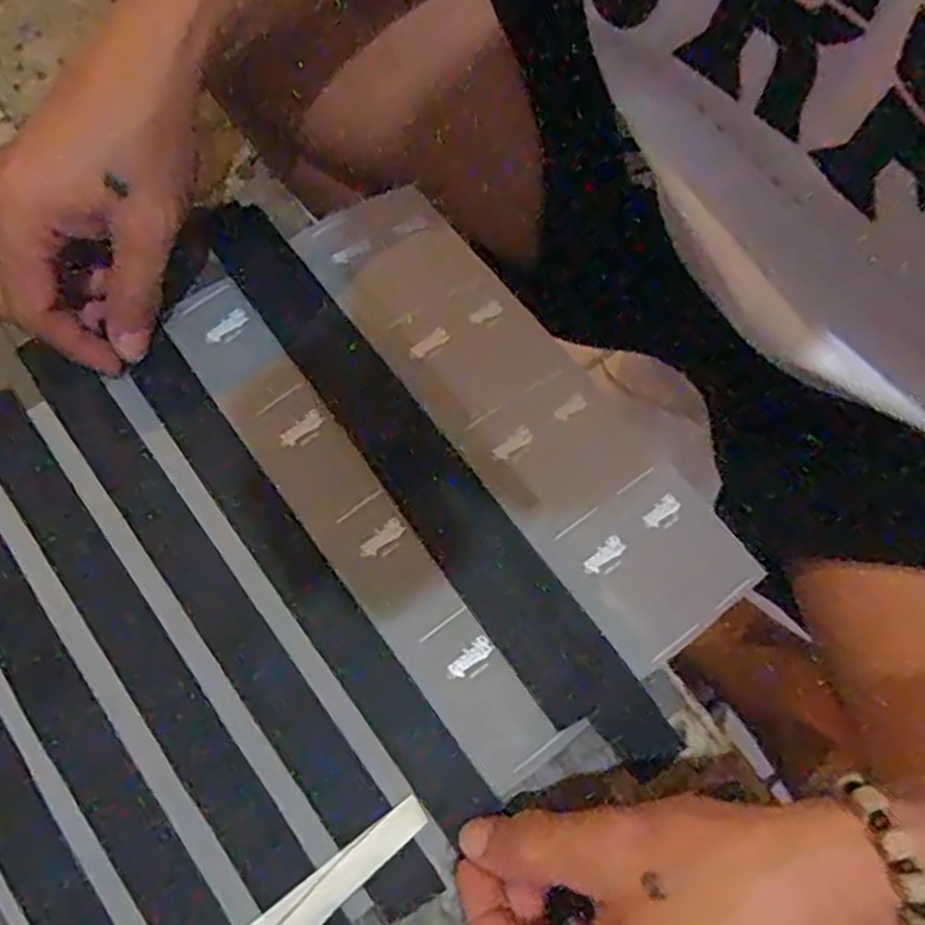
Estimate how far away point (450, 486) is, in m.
0.33
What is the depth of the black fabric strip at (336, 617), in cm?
32.7
